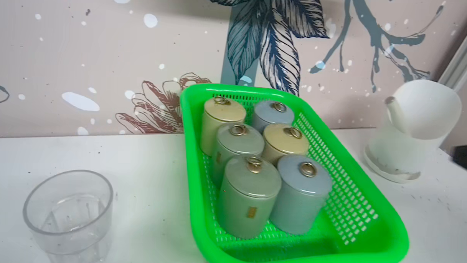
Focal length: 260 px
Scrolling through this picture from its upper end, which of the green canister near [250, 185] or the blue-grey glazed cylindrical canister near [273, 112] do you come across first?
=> The blue-grey glazed cylindrical canister.
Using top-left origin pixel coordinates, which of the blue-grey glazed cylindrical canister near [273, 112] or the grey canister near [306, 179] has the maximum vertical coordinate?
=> The grey canister.
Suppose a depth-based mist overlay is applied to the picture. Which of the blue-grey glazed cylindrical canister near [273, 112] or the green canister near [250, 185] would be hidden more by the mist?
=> The blue-grey glazed cylindrical canister.
